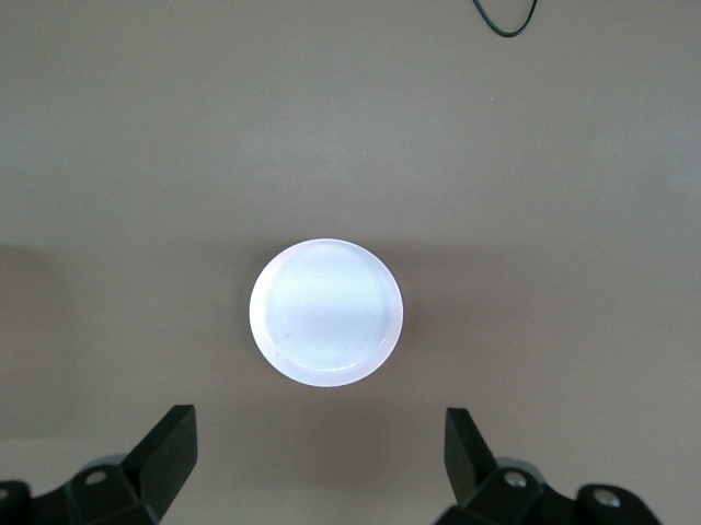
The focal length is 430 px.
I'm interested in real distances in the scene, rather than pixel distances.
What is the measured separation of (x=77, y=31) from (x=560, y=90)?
55.9cm

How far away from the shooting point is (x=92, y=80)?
0.486 meters

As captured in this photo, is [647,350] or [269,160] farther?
[647,350]

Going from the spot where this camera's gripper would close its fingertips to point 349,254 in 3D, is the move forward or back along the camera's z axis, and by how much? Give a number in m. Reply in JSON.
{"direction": "forward", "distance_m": 0.348}

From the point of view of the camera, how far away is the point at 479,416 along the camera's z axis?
556 mm

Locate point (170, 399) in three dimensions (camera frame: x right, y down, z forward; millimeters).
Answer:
(-239, 177, 550)

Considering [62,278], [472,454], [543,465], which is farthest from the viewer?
[543,465]

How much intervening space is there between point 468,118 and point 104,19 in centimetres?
43.0

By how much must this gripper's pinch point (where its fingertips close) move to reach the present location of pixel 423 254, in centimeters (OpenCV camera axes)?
(9.7, -7.2, 35.8)

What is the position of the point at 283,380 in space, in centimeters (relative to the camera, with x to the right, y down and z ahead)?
(-9.0, 15.0, 54.7)

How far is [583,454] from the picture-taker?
0.566 metres

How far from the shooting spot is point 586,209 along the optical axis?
1.685 ft

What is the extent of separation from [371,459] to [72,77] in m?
0.598

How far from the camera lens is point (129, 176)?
1.652 feet

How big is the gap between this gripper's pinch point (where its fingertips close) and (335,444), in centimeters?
43.7

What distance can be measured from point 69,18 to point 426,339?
0.562 metres

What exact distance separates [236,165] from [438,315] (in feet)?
1.011

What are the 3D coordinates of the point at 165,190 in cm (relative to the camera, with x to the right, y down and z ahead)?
(-22.5, -8.8, 50.7)

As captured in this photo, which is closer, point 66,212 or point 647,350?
point 66,212

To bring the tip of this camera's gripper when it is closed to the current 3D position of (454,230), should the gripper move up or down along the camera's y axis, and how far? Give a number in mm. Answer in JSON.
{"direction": "up", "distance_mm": 101}

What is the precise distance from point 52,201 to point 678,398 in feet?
2.737

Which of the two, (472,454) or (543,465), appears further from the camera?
(543,465)

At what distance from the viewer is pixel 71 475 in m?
0.566

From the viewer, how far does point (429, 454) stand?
0.564 metres

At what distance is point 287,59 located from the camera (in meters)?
0.483

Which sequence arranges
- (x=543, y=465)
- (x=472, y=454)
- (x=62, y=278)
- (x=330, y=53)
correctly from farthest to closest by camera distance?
(x=543, y=465)
(x=62, y=278)
(x=330, y=53)
(x=472, y=454)

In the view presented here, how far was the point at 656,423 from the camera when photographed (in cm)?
56.0
